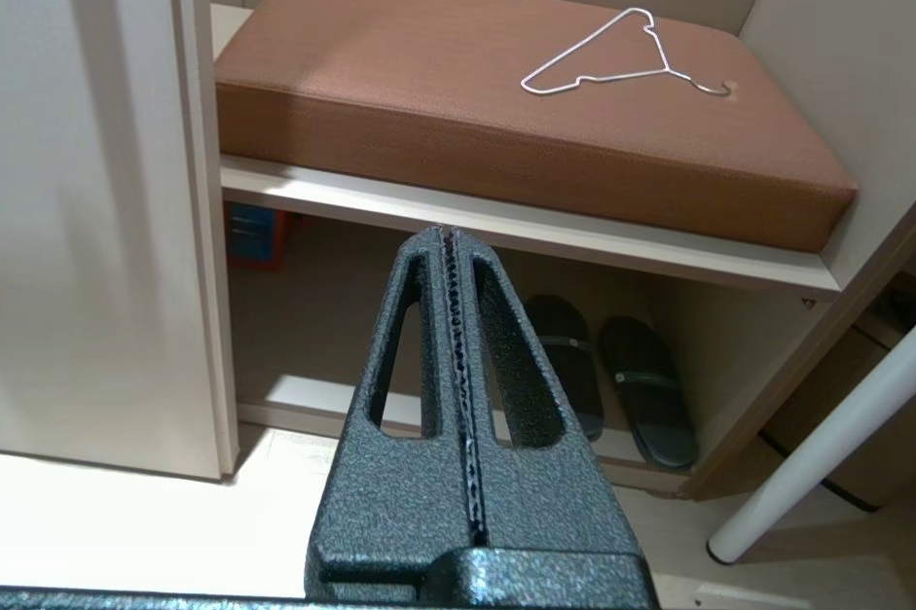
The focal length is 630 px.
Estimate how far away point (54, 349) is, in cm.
70.3
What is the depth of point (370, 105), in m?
0.635
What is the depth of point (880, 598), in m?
0.882
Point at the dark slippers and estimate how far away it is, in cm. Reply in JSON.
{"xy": [648, 388], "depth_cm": 93.8}
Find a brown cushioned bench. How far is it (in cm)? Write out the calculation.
Position in the image: (498, 115)
Endpoints: (225, 48), (830, 151)
Apparent span = sqrt((830 - 225)^2 + (151 - 48)^2) = 614 px
Actual span: about 66.0 cm
Distance from the camera = focal length * actual span / apparent span = 630 * 66.0 / 614 = 67.7 cm
